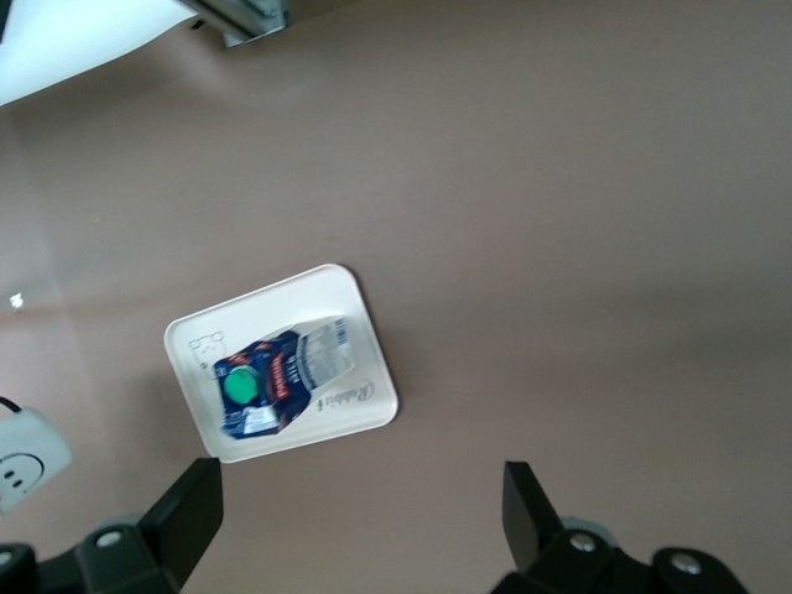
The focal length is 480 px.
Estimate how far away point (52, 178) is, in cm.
70.8
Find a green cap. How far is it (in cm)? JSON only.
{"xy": [240, 384], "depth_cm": 43.9}
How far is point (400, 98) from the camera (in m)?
0.560
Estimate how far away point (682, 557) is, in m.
0.097
